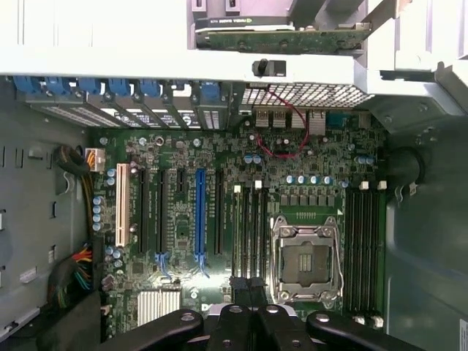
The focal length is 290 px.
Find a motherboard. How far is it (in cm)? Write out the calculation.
Pixel: (197, 210)
Edge pixels: (95, 233), (384, 207)
Apparent size = √((384 − 95)² + (233 − 207)²) = 290 px
Physical size ≈ 32.3 cm
Distance from the camera = focal length × physical size / apparent size = 290 × 32.3 / 290 = 32.3 cm
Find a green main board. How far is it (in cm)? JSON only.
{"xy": [327, 155], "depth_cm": 32.2}
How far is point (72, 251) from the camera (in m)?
0.283
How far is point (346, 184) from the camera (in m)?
0.315
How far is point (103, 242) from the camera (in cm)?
30.9
